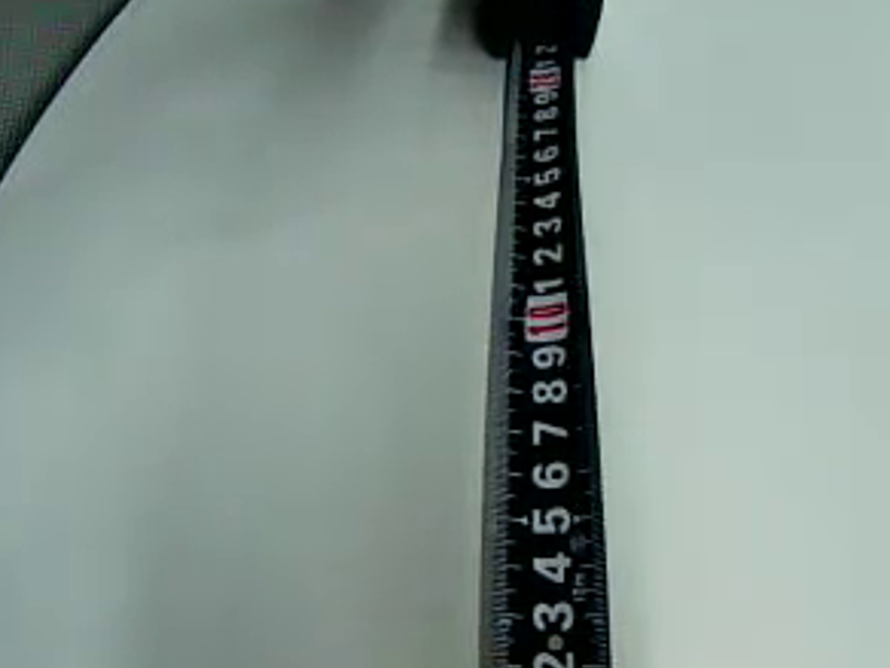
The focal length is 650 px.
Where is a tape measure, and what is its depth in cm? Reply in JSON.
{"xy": [547, 596], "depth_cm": 12.3}
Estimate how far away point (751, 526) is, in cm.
14.5
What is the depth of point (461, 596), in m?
0.14
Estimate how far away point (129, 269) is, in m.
0.18
